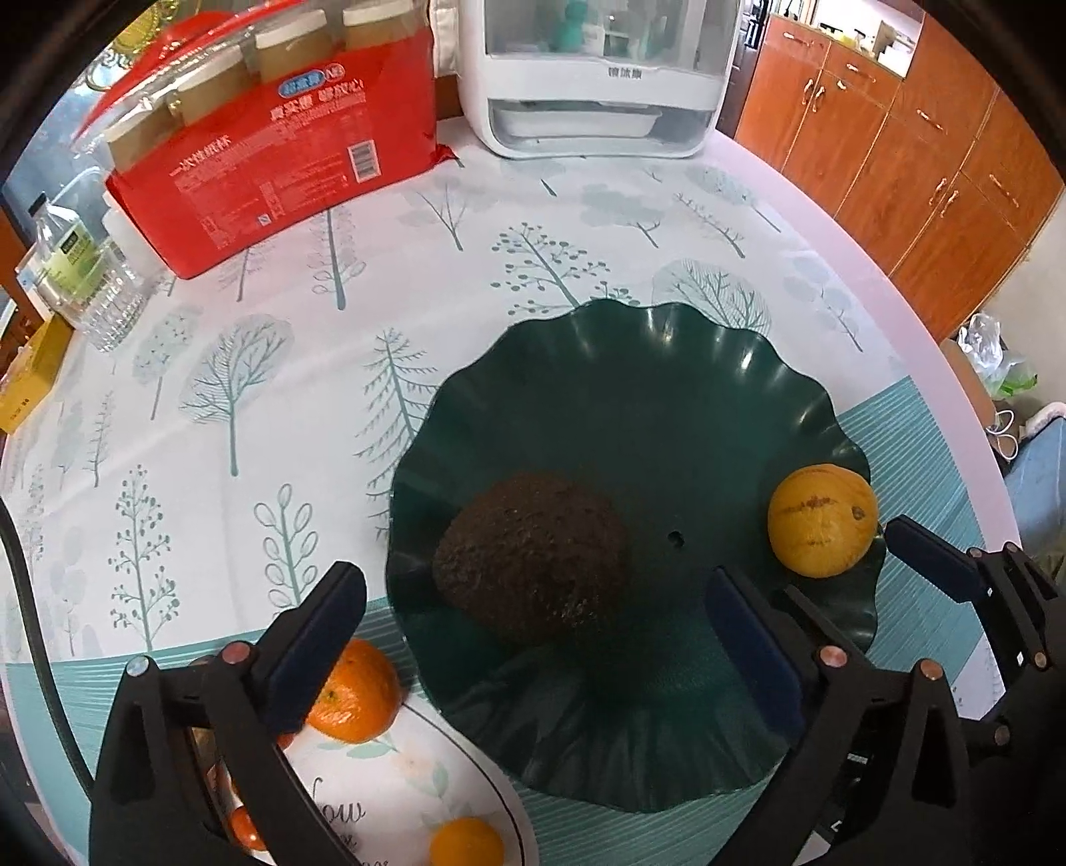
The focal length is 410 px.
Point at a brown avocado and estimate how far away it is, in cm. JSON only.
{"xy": [533, 560], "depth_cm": 12.1}
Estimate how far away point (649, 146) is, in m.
0.324
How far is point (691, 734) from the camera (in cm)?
13.1
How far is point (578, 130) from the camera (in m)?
0.301
